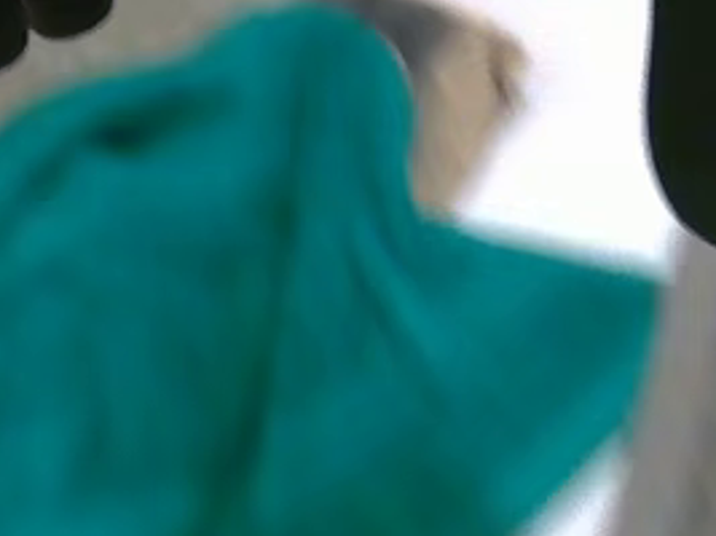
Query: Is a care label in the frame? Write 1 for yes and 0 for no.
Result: 0
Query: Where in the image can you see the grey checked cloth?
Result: This photo doesn't show any grey checked cloth.
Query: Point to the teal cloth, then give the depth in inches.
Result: (213, 430), 13.4 in
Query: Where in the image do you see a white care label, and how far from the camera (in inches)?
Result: This image doesn't seem to have a white care label in it.
